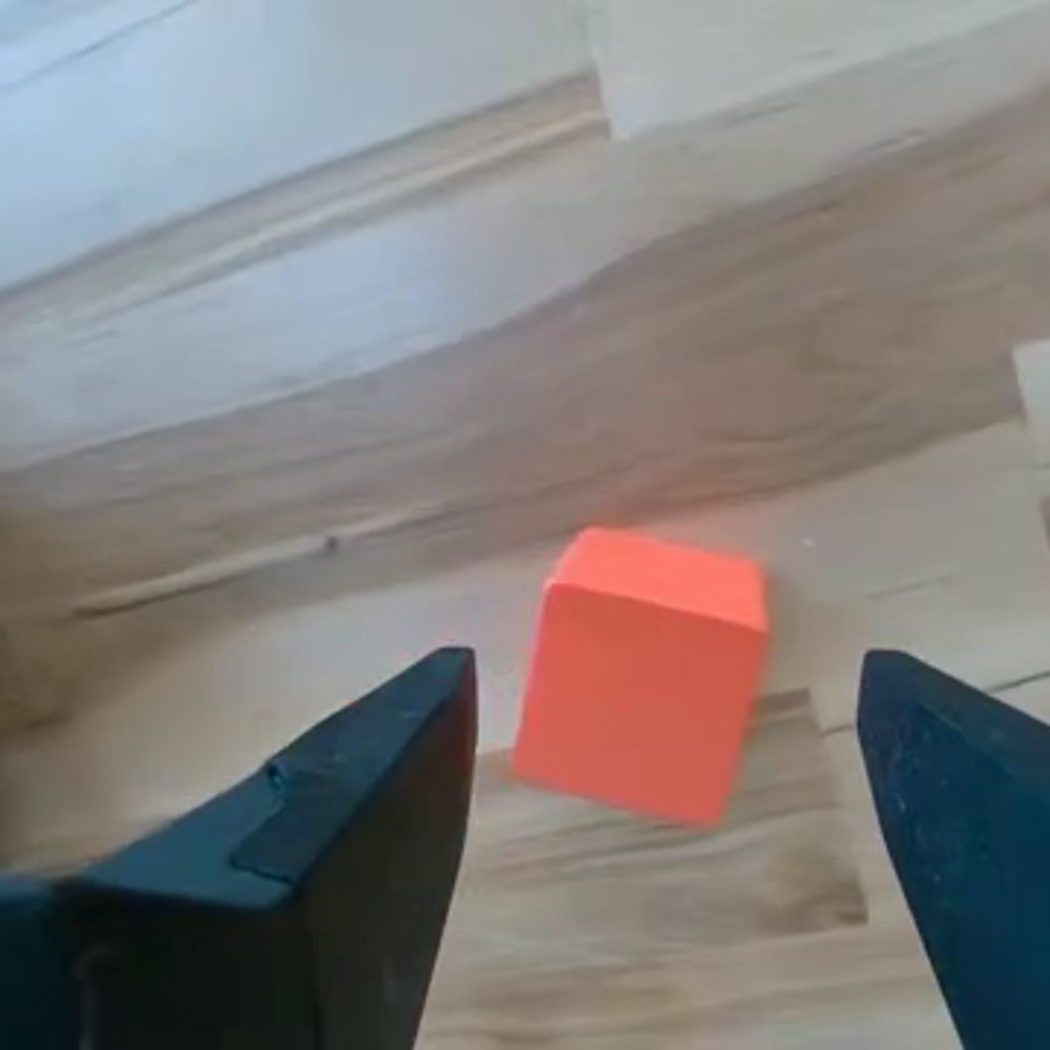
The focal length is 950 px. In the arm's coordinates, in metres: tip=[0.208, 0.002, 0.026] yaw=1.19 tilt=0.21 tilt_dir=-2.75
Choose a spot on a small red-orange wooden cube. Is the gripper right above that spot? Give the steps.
Small red-orange wooden cube: pixel (646, 669)
Going straight down, the gripper lands at: (692, 661)
Offset right in the image ≈ -0.006 m
Offset up in the image ≈ -0.001 m
Image right, in the arm's axes = (cos(yaw), sin(yaw)) = (cos(1.19), sin(1.19)) = (0.372, 0.928)
Image up, in the arm's axes = (-sin(yaw), cos(yaw)) = (-0.928, 0.372)
Move = offset right × image right + offset up × image up = -0.006 × (0.372, 0.928) + (-0.001) × (-0.928, 0.372) = (-0.001, -0.006) m
Target = tip + move = (0.208, 0.002) + (-0.001, -0.006) = (0.207, -0.004) m
Length of the move = √((-0.001)² + (-0.006)²) = 0.006 m
Lined up (within 0.02 m)? 0.006 < 0.02, so yes
